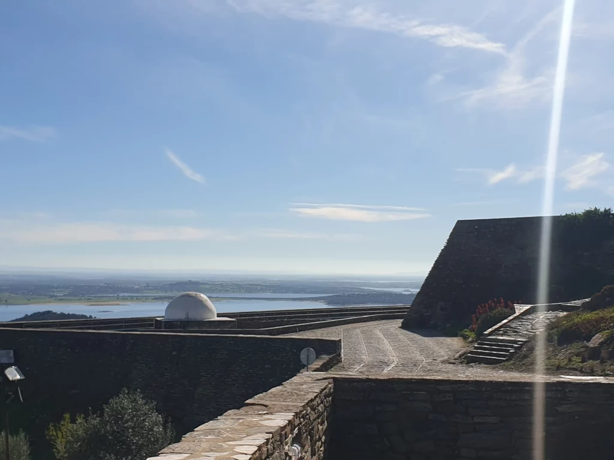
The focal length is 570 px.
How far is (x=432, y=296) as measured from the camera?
85.6ft

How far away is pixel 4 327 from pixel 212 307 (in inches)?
316

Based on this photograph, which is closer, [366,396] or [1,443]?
[366,396]

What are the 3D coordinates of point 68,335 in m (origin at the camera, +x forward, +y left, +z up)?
(19.86, 8.38, -3.69)

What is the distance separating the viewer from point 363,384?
707 cm

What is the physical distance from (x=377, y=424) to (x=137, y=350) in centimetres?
1342

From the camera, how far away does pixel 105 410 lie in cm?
1576

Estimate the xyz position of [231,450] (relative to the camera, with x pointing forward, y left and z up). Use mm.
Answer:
(3979, 533, -1553)

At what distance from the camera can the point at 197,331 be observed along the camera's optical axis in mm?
21922

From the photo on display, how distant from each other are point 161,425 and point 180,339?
117 inches

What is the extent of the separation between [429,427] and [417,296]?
64.7ft

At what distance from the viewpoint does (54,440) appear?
1798cm

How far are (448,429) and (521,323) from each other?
11.6 meters

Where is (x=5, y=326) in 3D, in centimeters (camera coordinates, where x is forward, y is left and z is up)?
(2228, 1188, -381)

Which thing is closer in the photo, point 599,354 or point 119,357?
point 599,354

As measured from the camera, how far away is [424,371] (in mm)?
12938

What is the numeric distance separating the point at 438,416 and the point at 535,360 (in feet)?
23.3

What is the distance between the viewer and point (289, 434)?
5129mm

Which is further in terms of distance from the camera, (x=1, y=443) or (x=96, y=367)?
(x=96, y=367)

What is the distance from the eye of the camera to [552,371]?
11.7 meters

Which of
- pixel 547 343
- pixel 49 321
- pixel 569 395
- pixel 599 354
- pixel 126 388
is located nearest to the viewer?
pixel 569 395

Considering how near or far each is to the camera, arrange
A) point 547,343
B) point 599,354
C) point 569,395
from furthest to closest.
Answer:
point 547,343 → point 599,354 → point 569,395

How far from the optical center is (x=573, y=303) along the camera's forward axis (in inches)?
803
